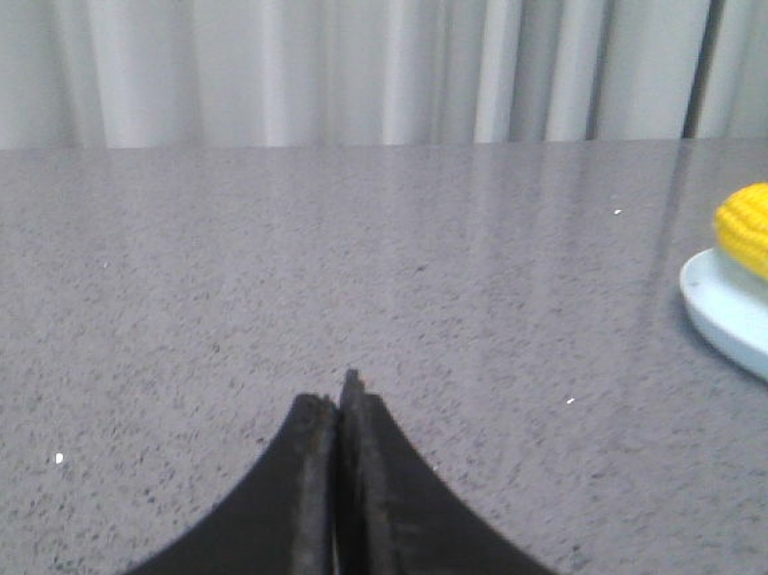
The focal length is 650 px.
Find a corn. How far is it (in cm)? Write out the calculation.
Pixel: (743, 214)
Opposite edges: (741, 189), (741, 264)
Apparent size = 264 - 189 = 75 px
Physical size: about 4.6 cm
Distance from the camera = focal length * physical size / apparent size = 650 * 4.6 / 75 = 39.9 cm
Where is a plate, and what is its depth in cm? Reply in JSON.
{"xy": [724, 294], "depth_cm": 39.0}
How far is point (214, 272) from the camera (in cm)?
43.1
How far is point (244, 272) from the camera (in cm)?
43.1
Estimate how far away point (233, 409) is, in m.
0.298
